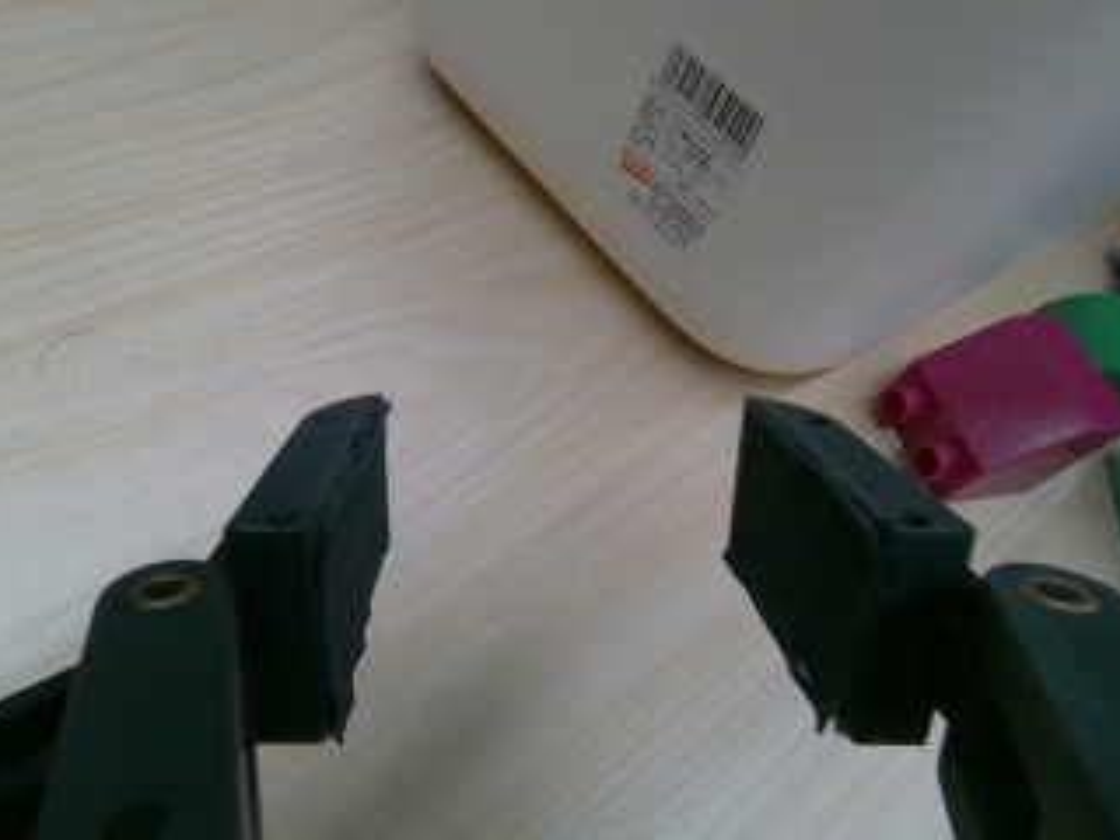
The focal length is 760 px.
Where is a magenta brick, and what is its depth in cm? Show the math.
Location: (1002, 407)
Opposite edges: (962, 341), (1041, 477)
Size in the image = √((1041 − 962)² + (477 − 341)²) = 157 px
Physical size ≈ 3.5 cm
Distance = focal length × physical size ÷ size in the image = 760 × 3.5 ÷ 157 = 16.9 cm
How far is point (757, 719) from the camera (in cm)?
13.9
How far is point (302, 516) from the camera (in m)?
0.074
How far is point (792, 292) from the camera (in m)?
0.154
